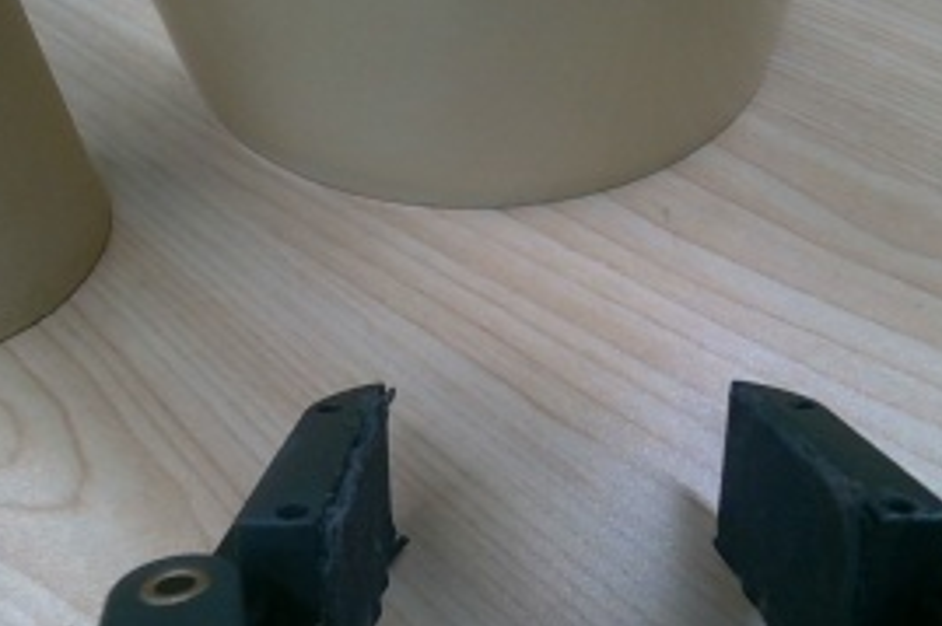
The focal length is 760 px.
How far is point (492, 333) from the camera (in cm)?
12.9
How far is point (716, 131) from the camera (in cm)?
15.2
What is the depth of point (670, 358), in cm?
12.6
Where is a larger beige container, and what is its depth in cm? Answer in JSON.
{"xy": [471, 85], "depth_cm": 12.2}
